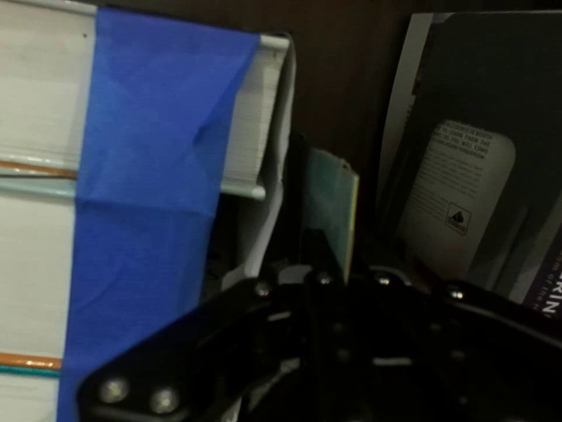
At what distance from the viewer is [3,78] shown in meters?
0.139

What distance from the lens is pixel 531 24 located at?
0.277 m

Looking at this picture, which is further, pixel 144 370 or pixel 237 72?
pixel 237 72

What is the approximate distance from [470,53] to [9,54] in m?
0.300

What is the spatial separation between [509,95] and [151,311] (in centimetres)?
26.6

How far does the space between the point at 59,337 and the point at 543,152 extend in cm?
28.3

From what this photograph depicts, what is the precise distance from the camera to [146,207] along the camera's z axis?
14.5cm

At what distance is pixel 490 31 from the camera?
1.005ft

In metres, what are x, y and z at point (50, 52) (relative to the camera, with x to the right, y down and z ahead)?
(-0.077, -0.053, 0.139)

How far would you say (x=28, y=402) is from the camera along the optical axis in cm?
17.0

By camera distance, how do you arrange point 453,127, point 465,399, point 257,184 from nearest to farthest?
point 465,399
point 257,184
point 453,127

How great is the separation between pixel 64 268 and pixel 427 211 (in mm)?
294

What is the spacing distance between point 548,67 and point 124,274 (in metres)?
0.269

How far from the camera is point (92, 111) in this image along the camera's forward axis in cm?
13.8

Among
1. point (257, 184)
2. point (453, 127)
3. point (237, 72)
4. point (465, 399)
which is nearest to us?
point (465, 399)

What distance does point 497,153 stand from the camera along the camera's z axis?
0.301 m

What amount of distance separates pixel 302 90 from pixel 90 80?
292 mm

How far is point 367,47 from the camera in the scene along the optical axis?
0.405m

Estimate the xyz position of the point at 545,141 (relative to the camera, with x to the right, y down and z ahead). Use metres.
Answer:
(0.160, -0.042, 0.273)

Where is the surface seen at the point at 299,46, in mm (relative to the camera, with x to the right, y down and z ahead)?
(16, -150, 394)

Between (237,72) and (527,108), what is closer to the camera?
(237,72)

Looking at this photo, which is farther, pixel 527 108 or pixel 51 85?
pixel 527 108

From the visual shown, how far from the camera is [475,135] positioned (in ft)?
1.046
